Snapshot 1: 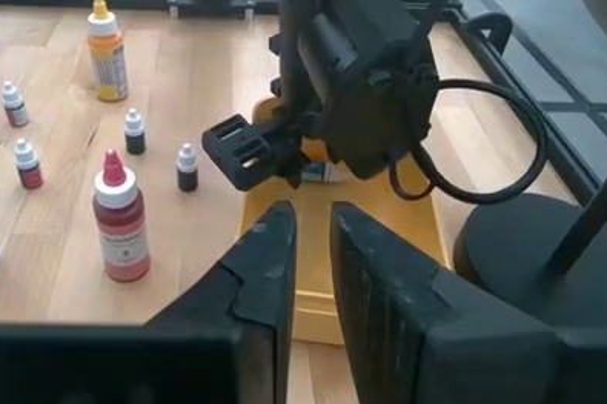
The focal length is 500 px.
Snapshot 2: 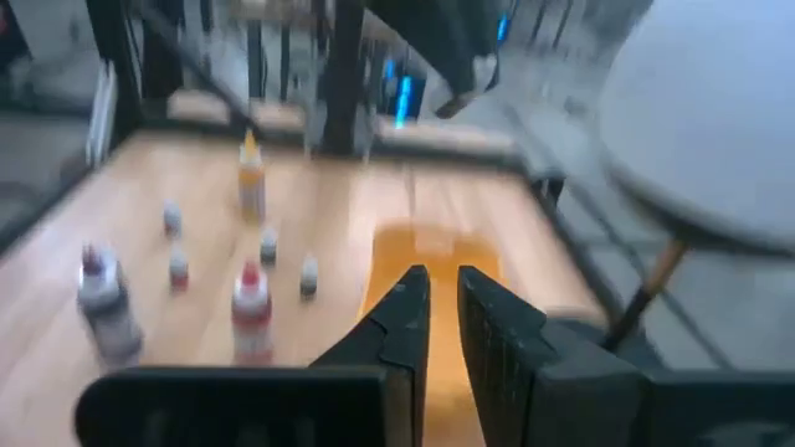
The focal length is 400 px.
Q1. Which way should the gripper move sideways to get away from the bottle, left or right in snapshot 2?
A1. right

